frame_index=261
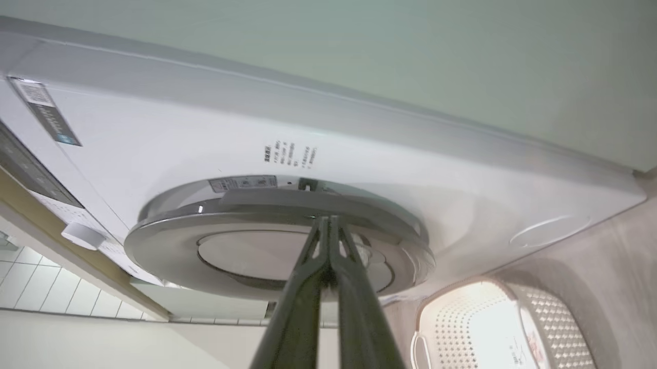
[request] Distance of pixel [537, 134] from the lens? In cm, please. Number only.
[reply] 26.0
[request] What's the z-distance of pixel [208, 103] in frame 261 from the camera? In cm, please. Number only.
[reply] 20.9
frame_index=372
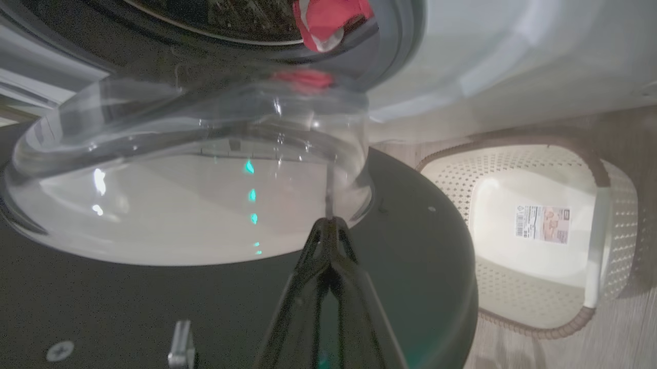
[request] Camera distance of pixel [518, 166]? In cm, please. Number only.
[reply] 44.0
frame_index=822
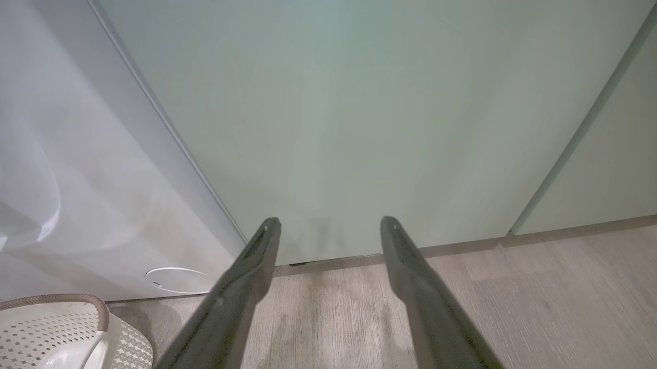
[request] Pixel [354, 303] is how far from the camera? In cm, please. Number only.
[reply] 48.0
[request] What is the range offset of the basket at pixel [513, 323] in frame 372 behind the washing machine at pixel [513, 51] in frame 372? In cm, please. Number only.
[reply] 11.5
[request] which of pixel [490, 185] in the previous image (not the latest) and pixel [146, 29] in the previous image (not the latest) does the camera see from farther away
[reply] pixel [490, 185] in the previous image (not the latest)
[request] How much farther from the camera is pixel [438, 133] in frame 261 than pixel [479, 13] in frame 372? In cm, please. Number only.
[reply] 7.5
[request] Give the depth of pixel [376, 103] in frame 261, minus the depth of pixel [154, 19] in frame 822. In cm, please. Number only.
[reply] 6.3
